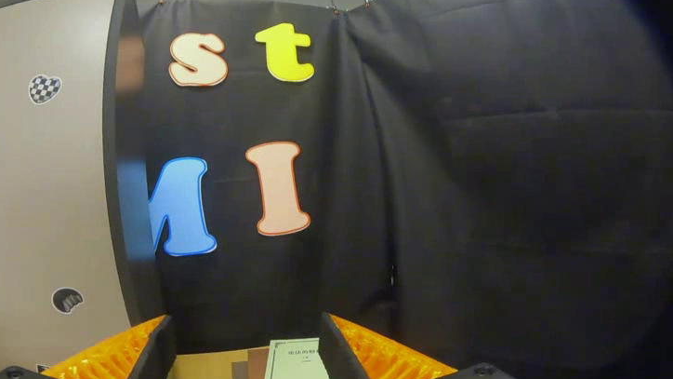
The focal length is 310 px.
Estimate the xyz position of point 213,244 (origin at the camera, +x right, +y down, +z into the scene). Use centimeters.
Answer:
(-32.9, 17.2, 74.5)

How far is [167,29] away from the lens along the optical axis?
2.367 feet

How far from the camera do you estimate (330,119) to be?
984 mm

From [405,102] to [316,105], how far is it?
301 millimetres

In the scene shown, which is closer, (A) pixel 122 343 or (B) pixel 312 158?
(A) pixel 122 343

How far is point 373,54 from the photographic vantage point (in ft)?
3.25

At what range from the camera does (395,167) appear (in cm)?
89.9

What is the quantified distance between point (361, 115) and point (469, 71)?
410mm

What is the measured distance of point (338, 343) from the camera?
0.12 meters

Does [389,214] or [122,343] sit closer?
[122,343]

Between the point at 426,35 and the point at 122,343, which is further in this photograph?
the point at 426,35

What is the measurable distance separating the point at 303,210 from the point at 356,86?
0.52m

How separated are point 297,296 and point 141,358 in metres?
0.85

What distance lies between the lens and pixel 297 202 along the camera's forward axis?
90.4cm

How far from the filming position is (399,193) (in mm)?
883

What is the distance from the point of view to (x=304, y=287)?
887 millimetres

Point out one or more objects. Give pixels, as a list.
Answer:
- door (16, 181)

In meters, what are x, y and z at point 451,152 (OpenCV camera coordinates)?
(0.336, -0.117, 0.807)
